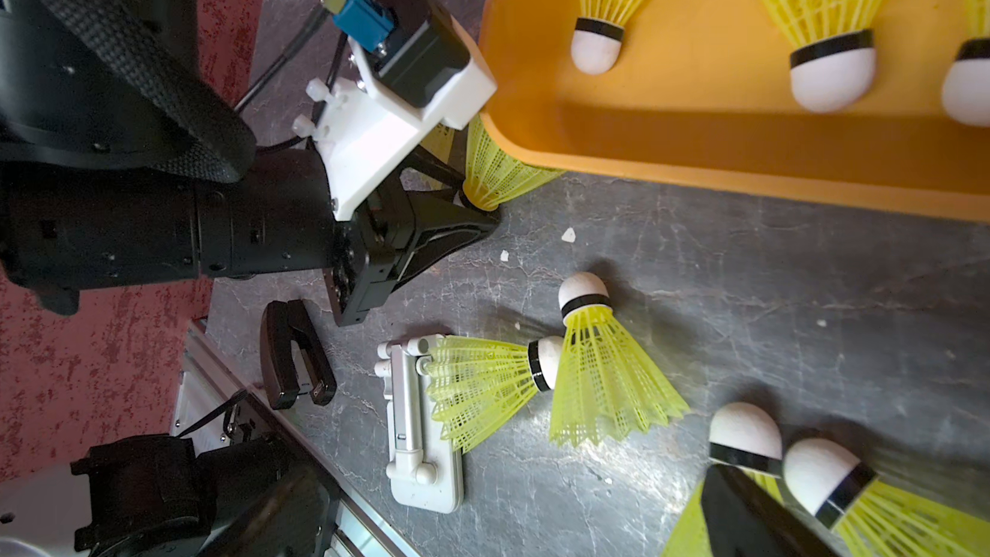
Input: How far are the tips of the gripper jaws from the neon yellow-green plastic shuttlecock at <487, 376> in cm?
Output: 12.7cm
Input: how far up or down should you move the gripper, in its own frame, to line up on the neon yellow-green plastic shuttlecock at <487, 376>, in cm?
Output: 6.3cm down
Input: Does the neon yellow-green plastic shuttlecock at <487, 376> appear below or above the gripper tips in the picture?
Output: above
